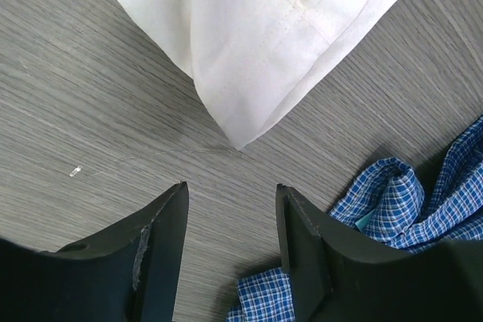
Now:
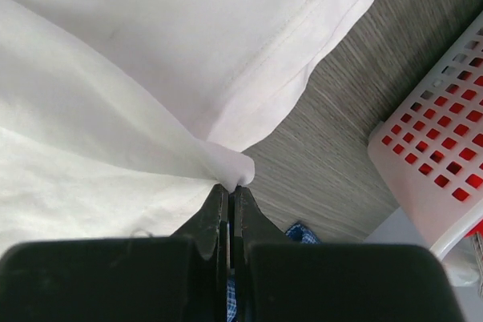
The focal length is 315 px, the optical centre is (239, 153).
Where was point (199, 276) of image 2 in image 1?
on the gripper
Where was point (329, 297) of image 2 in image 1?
on the gripper
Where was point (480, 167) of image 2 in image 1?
out of view
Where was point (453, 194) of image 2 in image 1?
out of view
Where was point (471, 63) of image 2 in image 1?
out of view
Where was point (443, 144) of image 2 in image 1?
out of view
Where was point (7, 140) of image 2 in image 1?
out of view
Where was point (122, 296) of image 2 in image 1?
on the gripper
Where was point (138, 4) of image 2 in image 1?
out of view
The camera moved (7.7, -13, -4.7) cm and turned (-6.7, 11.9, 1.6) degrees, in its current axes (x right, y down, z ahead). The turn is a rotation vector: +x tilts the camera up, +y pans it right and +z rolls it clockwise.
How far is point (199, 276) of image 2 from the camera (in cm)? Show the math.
Match in image 1: it moves with the camera, so can't triangulate
Estimated depth ≈ 4.5 cm
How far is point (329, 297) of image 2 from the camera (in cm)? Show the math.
Match in image 1: it moves with the camera, so can't triangulate
Estimated depth ≈ 3.1 cm
